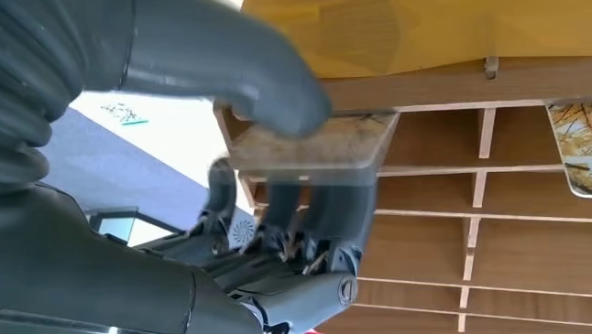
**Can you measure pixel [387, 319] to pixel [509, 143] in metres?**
0.132 metres

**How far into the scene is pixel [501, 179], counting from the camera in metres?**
0.149 metres

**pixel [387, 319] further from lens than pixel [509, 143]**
yes

